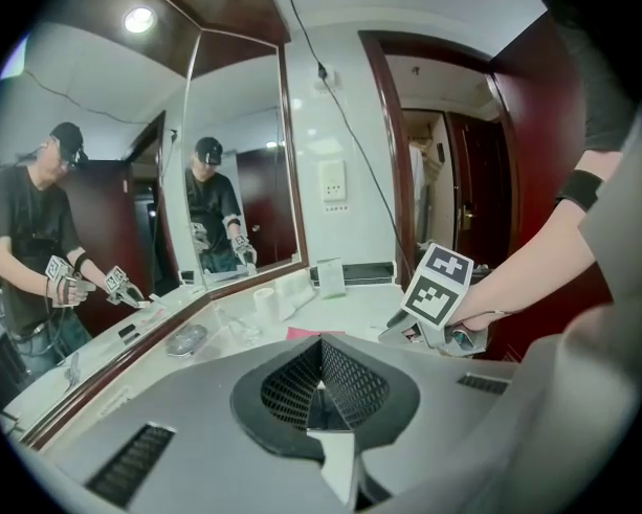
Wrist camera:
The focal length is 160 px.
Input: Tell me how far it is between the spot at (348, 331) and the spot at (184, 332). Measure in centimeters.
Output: 42.0
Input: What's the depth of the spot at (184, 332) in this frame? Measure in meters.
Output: 0.290
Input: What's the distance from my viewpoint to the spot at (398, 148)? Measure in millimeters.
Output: 462
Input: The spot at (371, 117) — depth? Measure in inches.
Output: 17.9
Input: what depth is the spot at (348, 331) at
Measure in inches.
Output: 15.9
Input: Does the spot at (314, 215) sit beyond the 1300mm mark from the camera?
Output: No.
